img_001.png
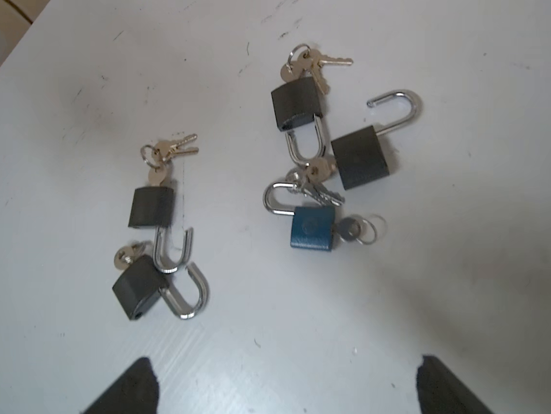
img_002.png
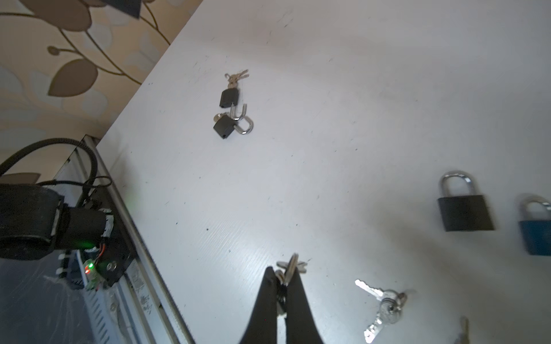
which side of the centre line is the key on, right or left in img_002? right
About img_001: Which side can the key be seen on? left
